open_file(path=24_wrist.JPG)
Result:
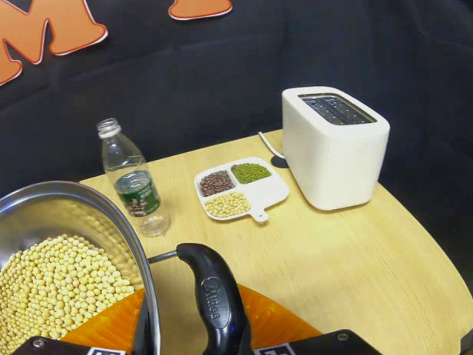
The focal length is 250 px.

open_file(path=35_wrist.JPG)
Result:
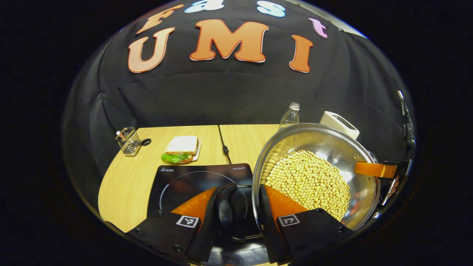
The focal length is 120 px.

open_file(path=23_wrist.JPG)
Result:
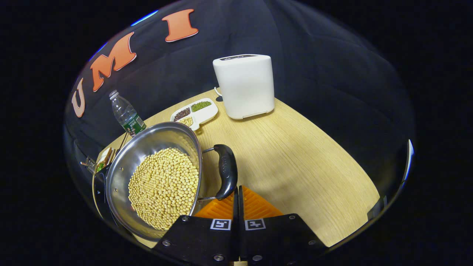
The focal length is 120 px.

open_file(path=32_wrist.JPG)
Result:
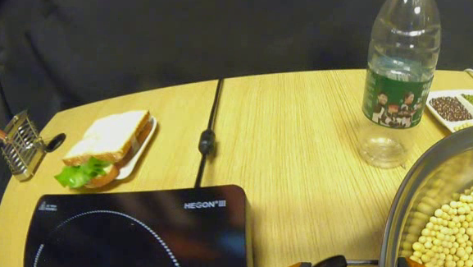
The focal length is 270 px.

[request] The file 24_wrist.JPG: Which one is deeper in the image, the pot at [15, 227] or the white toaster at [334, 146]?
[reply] the white toaster
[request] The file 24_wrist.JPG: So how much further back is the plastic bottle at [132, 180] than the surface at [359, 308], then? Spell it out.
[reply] three inches
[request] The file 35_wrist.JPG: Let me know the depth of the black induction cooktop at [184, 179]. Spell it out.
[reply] ten inches
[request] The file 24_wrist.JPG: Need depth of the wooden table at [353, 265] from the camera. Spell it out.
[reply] eleven inches
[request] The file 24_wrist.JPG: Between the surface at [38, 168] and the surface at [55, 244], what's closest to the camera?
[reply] the surface at [55, 244]
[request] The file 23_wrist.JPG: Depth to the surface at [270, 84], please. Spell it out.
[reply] eight inches
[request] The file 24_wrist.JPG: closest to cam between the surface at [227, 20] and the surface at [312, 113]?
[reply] the surface at [312, 113]
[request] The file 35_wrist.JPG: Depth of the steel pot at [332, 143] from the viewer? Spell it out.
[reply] eight inches
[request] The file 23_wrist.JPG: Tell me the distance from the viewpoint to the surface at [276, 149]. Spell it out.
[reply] eight inches
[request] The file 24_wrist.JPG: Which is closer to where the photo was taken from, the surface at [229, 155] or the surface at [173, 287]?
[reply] the surface at [173, 287]
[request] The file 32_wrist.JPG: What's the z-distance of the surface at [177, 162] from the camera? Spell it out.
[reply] thirteen inches
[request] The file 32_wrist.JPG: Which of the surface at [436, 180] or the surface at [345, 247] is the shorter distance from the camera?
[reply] the surface at [436, 180]
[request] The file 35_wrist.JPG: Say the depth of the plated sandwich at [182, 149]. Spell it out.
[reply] fifteen inches
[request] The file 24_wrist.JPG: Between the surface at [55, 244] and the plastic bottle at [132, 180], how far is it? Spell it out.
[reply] six inches
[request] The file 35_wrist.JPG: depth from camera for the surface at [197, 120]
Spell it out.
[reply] twenty-five inches
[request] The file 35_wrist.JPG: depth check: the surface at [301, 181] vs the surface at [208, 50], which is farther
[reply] the surface at [208, 50]
